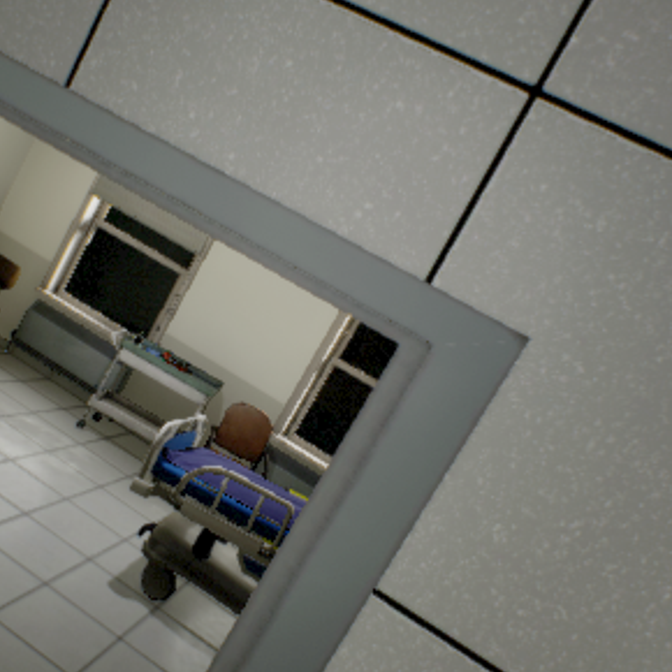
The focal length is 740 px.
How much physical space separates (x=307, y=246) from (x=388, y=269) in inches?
6.7

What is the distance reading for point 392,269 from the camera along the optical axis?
1.49 metres

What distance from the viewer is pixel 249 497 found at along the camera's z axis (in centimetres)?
420

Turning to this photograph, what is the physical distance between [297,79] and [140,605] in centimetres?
342

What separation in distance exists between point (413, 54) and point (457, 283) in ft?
1.53

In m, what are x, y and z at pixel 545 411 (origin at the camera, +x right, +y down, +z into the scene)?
(0.39, 0.15, 1.47)

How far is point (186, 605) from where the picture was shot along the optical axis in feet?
14.4

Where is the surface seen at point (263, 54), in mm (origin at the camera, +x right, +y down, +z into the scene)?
(-162, -587, 1581)

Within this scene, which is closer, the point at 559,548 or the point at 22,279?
the point at 559,548

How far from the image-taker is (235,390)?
6718 millimetres

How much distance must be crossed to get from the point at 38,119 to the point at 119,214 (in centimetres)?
575

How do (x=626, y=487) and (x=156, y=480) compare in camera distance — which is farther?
(x=156, y=480)

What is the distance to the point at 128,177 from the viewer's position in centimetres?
161

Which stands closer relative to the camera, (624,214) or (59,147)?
(624,214)

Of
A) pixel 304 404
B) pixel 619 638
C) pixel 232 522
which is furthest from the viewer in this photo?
pixel 304 404

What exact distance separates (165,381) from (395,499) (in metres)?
4.92

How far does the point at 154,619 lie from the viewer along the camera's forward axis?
4.02 m

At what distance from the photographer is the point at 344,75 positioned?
1.55 m

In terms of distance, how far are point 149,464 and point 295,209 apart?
9.60 feet

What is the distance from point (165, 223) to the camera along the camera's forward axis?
22.4 feet

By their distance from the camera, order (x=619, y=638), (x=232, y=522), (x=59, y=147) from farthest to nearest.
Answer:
1. (x=232, y=522)
2. (x=59, y=147)
3. (x=619, y=638)

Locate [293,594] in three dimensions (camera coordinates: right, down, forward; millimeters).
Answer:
(-94, 534, 1498)

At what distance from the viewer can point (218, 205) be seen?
5.08 feet
